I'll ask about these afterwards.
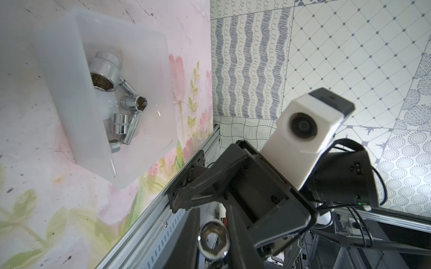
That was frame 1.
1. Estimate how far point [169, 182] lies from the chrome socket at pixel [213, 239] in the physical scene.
12.5 inches
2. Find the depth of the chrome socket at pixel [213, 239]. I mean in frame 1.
2.7 inches
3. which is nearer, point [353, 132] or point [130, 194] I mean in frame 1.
Point [130, 194]
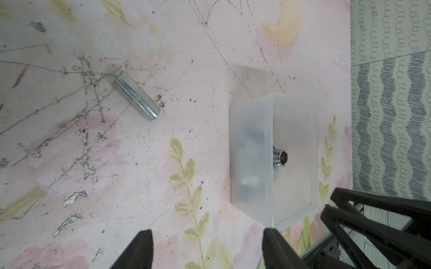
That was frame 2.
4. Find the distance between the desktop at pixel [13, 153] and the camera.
5.6 inches
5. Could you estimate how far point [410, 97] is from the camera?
22.0 inches
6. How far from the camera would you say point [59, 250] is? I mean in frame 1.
6.5 inches
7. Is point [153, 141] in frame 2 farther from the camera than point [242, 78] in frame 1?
No
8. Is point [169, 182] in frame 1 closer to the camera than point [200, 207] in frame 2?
No
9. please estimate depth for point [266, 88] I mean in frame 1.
23.3 inches
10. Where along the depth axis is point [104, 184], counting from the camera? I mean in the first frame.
8.1 inches
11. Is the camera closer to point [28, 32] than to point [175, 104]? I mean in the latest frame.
Yes
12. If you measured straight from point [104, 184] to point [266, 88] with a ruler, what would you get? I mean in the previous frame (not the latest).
22.5 inches
